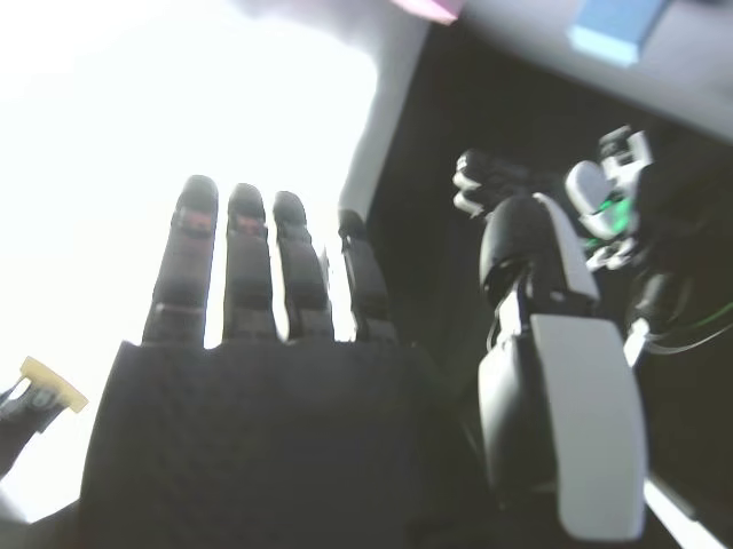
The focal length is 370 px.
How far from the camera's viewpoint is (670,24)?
0.847ft

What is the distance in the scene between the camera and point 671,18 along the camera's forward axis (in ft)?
0.821
